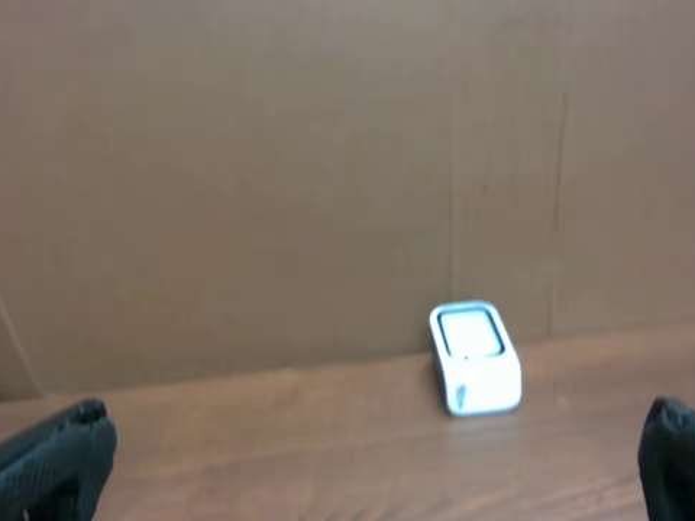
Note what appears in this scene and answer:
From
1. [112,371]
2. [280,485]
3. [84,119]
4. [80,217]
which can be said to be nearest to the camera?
[280,485]

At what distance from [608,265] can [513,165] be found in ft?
0.697

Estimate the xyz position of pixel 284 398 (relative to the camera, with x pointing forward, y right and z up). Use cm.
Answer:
(63.0, -8.4, -18.5)

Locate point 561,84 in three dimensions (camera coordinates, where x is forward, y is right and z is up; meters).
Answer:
(0.569, 0.260, 0.214)

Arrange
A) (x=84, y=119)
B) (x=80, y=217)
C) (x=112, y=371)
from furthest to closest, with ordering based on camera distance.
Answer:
(x=112, y=371) > (x=80, y=217) > (x=84, y=119)

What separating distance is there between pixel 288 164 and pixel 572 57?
36.7 cm

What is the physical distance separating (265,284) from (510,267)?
1.135ft

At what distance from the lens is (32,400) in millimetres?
677

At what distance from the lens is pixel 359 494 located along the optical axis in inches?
18.68

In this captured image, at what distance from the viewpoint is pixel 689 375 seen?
59.3cm

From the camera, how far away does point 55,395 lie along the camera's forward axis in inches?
29.38

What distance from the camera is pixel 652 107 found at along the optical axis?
1.914 ft

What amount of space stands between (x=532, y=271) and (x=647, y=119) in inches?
9.42

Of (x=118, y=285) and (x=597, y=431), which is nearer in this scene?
(x=597, y=431)

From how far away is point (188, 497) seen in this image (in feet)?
1.611

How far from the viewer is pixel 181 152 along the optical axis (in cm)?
59.6

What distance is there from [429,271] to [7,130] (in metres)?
0.574

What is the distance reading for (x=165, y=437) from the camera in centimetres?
58.0

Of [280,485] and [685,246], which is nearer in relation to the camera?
[280,485]

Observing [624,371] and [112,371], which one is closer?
[624,371]

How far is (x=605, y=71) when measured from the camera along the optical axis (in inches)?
22.26

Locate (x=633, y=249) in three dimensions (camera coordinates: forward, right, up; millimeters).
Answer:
(656, 402, 15)

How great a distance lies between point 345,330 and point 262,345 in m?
0.126
